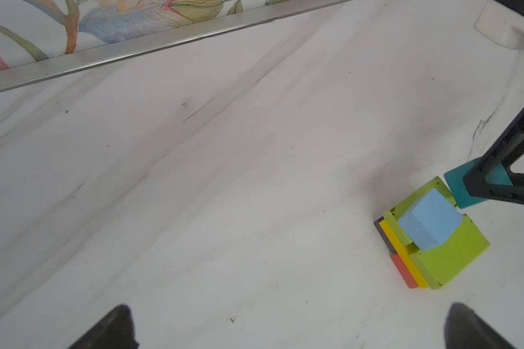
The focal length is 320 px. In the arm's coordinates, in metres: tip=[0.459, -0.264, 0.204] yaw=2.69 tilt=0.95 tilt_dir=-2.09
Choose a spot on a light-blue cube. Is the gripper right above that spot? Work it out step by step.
Light-blue cube: pixel (428, 222)
Spot straight below the gripper: (266, 323)
Offset right in the picture: about 0.116 m
Offset up in the picture: about 0.061 m
Picture right, in the arm's axes = (cos(yaw), sin(yaw)) = (cos(2.69), sin(2.69)) = (-0.900, 0.436)
Picture up, in the arm's axes = (-sin(yaw), cos(yaw)) = (-0.436, -0.900)
Move = offset right * picture right + offset up * picture up = 0.116 * (-0.900, 0.436) + 0.061 * (-0.436, -0.900) = (-0.131, -0.004) m
Goal = tip + move = (0.459, -0.264) + (-0.131, -0.004) = (0.328, -0.268) m
Distance to move = sqrt((-0.131)^2 + (-0.004)^2) = 0.131 m
Lined up (within 0.02 m)? 0.131 >= 0.02, so no
